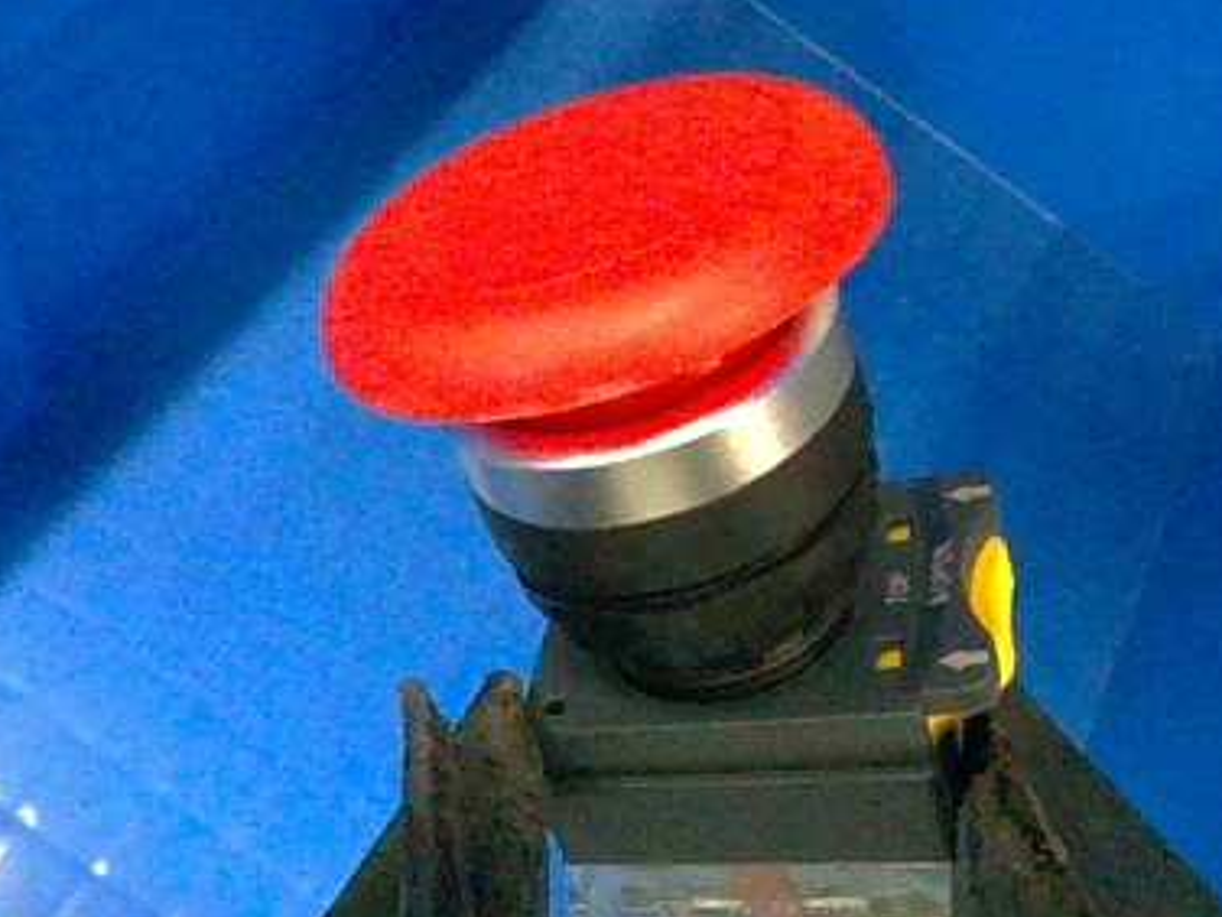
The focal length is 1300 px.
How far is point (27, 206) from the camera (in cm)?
26.2
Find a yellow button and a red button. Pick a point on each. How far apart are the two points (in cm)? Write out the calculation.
Yellow button: at (996, 567), depth ≈ 9.3 cm
Red button: at (615, 245), depth ≈ 7.7 cm
Gap in the image plane ≈ 3.4 cm
Depth gap = 9.3 − 7.7 = 1.6 cm
Distance = √(gap in the image plane² + depth gap²) = √(3.4² + 1.6²) = 3.8 cm
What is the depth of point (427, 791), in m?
0.078
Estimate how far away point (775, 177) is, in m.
0.078
